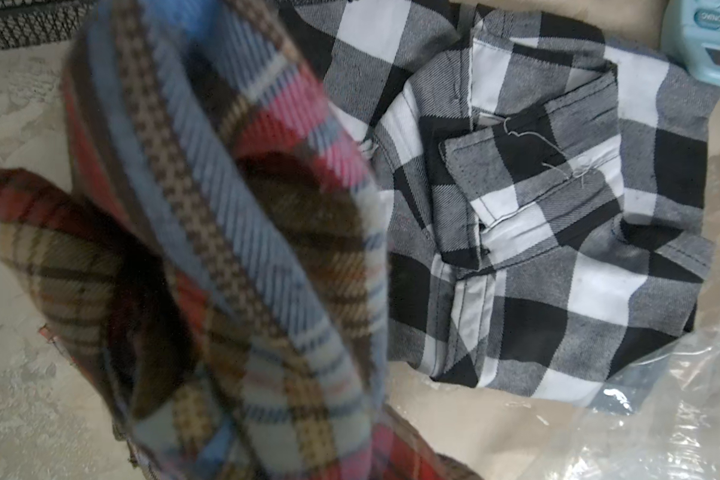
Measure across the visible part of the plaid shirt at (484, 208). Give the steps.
Real size ≈ 22.2 cm
Opposite edges: (456, 382), (517, 13)
Size in pixels = sqrt((517 - 456)^2 + (382 - 13)^2) = 374 px
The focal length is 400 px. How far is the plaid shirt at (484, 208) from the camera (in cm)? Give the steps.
Depth = focal length * real size / size in pixels = 400 * 22.2 / 374 = 23.7 cm
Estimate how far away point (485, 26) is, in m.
0.26
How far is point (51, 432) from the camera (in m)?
0.27
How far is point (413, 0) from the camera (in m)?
0.26
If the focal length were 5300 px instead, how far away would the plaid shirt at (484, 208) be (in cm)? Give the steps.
Depth = focal length * real size / size in pixels = 5300 * 22.2 / 374 = 314.6 cm
